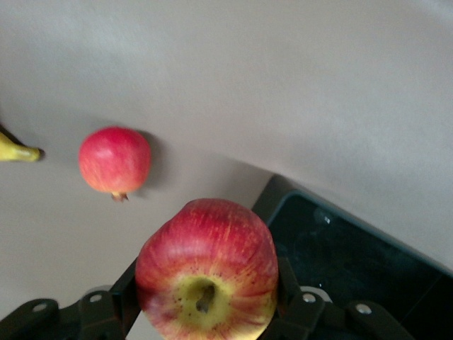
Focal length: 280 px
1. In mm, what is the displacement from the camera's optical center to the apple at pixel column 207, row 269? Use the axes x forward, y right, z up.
(114, -9, -40)
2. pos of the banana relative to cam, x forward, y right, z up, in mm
(333, -266, 26)
